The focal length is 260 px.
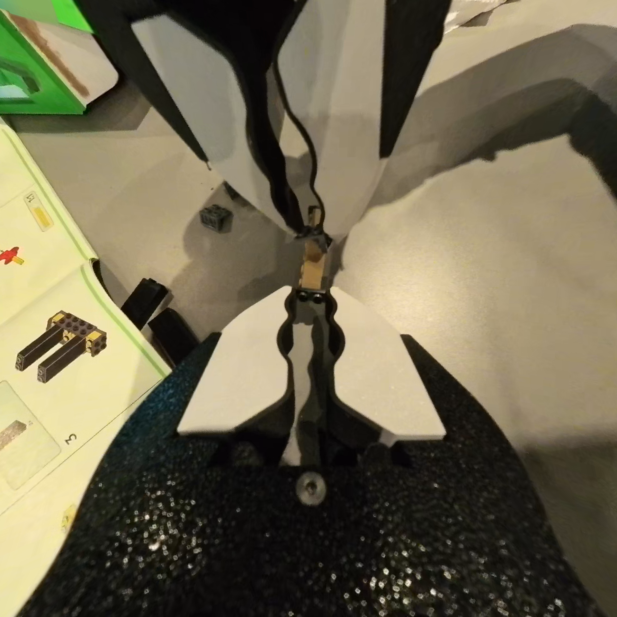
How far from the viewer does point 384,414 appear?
0.07m

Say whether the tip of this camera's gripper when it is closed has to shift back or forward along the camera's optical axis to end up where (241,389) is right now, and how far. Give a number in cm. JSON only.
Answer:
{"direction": "back", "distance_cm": 7.0}

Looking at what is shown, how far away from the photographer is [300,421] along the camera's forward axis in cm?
14.4

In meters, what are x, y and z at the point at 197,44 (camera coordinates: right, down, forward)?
(-0.030, -0.071, 0.070)

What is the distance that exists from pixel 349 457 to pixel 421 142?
8.58 inches

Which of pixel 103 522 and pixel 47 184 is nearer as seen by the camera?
pixel 103 522

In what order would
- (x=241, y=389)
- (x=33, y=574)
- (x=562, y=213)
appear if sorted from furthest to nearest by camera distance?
(x=562, y=213) → (x=33, y=574) → (x=241, y=389)

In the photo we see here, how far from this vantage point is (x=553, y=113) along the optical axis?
187 millimetres

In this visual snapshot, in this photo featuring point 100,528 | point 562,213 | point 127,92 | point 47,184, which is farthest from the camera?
point 127,92

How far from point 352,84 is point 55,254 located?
9.16 inches

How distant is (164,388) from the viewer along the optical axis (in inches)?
2.90

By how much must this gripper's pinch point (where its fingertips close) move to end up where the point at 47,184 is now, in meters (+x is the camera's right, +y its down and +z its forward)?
(-0.213, -0.092, 0.067)

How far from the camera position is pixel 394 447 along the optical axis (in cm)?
6.3

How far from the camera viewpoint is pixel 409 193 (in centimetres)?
18.0

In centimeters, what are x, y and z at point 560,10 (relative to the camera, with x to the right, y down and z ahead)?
(21.1, -24.9, 21.6)

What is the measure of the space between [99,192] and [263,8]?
19.6 cm

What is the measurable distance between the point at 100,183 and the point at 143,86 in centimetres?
17.4

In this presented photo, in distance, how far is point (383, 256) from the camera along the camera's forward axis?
0.17 m

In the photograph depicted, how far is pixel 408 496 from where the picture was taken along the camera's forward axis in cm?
4.9

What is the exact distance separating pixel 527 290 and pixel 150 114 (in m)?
0.32

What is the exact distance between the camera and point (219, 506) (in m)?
0.05

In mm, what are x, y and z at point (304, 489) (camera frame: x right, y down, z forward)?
(-1, 36, 51)

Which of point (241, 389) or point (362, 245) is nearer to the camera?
point (241, 389)

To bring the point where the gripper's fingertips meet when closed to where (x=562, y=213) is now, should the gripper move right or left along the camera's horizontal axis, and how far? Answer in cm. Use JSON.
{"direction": "right", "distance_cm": 16.2}

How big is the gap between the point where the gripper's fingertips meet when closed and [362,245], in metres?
0.06

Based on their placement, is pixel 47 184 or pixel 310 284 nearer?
pixel 310 284
